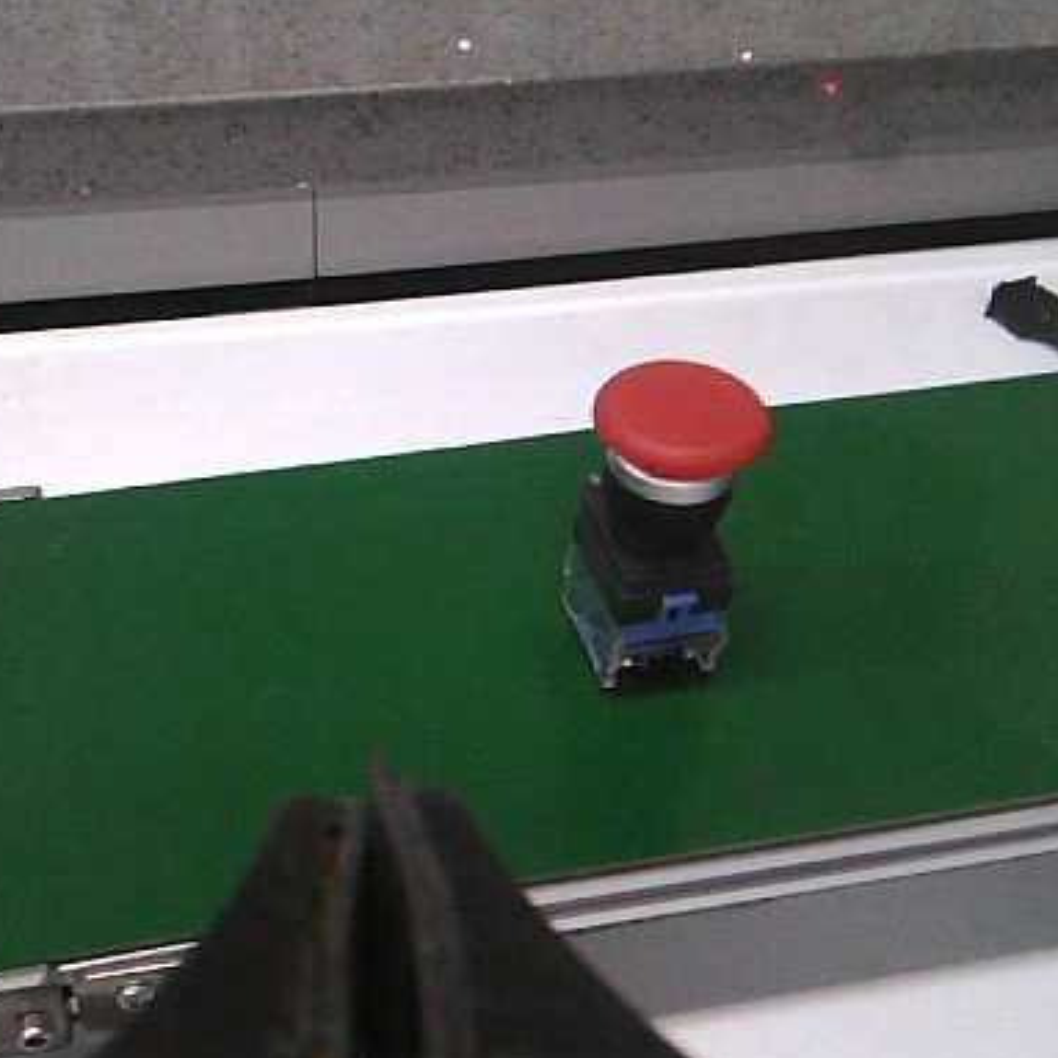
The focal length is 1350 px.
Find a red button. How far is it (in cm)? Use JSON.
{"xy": [683, 424], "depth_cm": 28.2}
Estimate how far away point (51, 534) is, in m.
0.379
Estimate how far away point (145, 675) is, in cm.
34.2
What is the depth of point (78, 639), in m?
0.351
